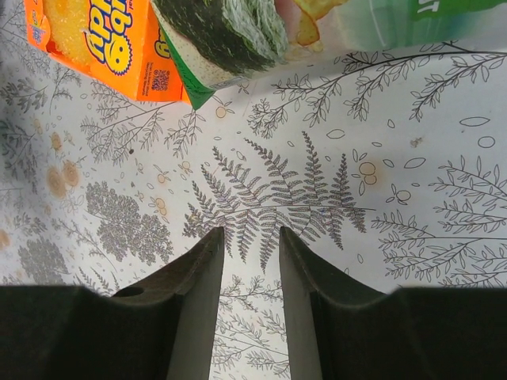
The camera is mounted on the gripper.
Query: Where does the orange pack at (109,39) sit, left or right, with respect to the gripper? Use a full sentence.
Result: Aligning the TCP with the orange pack at (109,39) requires a shift to the left.
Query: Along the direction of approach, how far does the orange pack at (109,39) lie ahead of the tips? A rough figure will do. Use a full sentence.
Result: Measured along the approach axis, the fingertips are short of the orange pack at (109,39) by 119 mm.
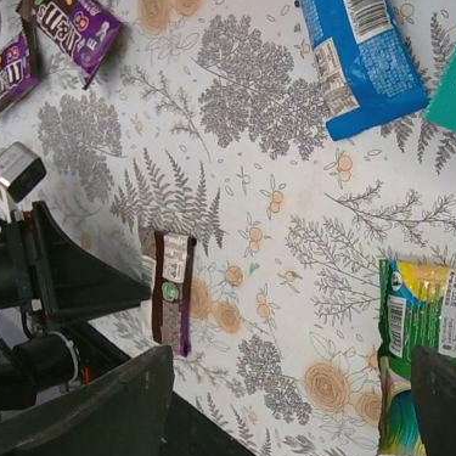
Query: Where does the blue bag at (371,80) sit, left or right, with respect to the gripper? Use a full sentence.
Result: Aligning the TCP with the blue bag at (371,80) requires a shift to the right.
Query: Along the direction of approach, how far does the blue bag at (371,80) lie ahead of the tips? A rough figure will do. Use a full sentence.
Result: Measured along the approach axis, the fingertips are short of the blue bag at (371,80) by 182 mm.
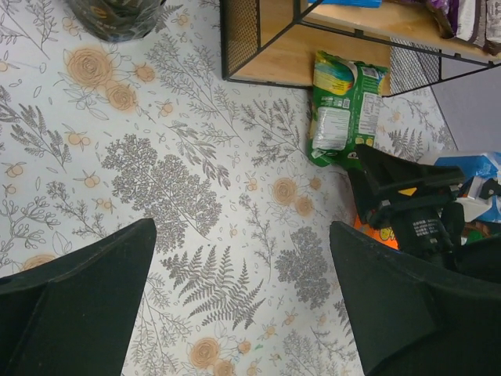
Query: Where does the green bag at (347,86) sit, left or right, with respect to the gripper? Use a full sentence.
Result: Aligning the TCP with the green bag at (347,86) requires a shift to the right.
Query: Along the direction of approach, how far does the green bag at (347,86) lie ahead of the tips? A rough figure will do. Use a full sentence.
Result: Measured along the approach axis, the fingertips are short of the green bag at (347,86) by 303 mm.
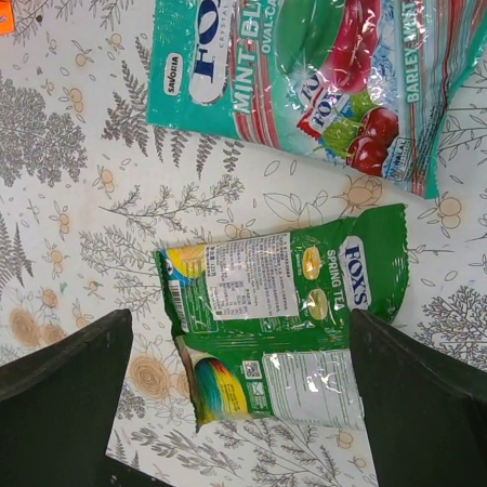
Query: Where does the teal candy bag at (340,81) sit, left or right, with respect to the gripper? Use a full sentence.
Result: Aligning the TCP with the teal candy bag at (340,81) requires a shift to the right.
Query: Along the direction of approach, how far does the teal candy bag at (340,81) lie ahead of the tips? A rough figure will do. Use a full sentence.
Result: Measured along the approach axis, the fingertips are short of the teal candy bag at (340,81) by 114 mm.
